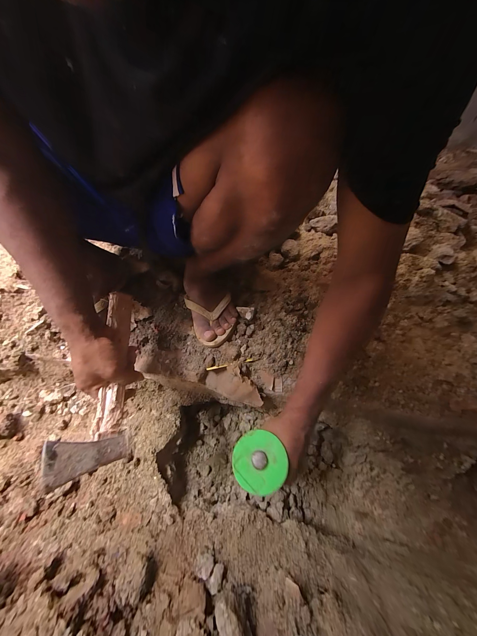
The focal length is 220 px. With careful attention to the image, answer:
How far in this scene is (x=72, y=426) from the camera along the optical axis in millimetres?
509

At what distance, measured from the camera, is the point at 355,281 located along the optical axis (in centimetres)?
30.1

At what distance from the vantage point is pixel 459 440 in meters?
0.547

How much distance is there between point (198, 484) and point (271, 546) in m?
0.203

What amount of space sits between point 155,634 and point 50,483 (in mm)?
252

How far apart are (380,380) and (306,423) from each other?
0.243m

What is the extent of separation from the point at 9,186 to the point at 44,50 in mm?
160

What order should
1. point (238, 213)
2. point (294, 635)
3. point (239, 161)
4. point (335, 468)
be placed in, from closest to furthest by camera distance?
point (239, 161), point (238, 213), point (294, 635), point (335, 468)

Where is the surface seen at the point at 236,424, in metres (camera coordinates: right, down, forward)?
(-0.006, 0.283, 0.595)

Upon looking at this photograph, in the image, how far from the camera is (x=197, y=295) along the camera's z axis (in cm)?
49.7

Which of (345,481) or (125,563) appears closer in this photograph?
(125,563)

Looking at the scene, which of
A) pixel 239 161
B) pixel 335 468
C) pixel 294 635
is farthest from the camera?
pixel 335 468

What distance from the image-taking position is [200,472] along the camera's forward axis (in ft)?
1.838

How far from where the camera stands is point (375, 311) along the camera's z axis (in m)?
0.315

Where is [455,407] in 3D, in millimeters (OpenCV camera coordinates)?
(468, 193, 482)

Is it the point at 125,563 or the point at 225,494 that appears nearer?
the point at 125,563

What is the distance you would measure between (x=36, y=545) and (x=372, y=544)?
645mm

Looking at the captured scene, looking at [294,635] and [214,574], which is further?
[214,574]

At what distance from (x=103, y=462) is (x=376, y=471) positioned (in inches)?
25.30

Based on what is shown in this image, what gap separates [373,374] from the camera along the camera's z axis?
18.56 inches

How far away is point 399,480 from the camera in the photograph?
1.894 feet

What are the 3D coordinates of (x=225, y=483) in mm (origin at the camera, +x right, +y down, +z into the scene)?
(-32, 398, 539)

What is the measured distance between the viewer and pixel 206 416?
616 mm
